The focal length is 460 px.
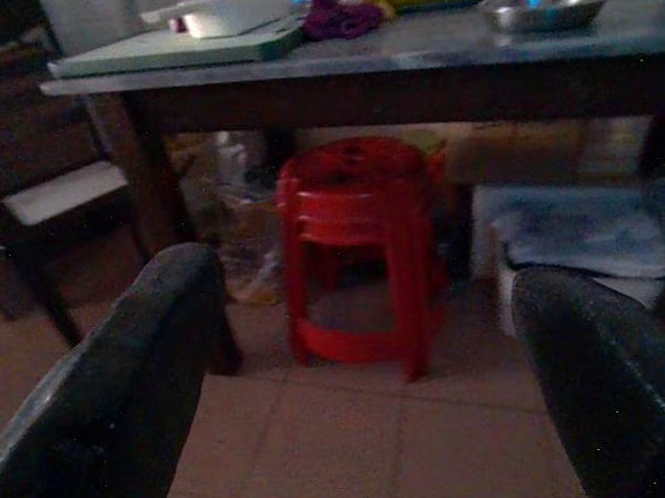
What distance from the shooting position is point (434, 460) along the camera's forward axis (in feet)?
2.86

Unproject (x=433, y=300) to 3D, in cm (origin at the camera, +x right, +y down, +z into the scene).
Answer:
(24.8, 12.7, 110.3)

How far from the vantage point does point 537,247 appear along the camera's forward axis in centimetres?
92.1

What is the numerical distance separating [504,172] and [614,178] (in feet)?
0.80

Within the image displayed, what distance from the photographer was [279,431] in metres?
0.98

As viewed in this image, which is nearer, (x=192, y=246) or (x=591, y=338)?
(x=591, y=338)

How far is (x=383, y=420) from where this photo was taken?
0.96 meters

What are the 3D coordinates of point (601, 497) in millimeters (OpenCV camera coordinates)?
(43, 40, 71)

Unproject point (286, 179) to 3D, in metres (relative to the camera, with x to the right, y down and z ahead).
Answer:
(-0.091, -0.139, 0.898)

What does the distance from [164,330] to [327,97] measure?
0.57 meters

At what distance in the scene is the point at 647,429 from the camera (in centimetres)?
6.0

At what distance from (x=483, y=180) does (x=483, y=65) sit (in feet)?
1.97

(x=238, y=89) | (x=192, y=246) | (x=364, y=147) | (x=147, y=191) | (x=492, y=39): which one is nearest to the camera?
(x=192, y=246)

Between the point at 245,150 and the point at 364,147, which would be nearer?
the point at 364,147

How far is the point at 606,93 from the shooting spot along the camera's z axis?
505mm

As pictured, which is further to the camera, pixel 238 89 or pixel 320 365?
pixel 320 365

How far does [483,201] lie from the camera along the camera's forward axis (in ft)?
3.58

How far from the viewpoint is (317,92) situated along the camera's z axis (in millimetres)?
595

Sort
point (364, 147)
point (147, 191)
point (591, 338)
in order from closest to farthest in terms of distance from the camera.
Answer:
point (591, 338)
point (147, 191)
point (364, 147)

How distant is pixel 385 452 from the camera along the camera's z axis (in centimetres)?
90.2

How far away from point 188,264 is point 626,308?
78 mm

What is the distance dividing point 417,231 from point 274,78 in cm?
39.6

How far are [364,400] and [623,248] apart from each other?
626 mm
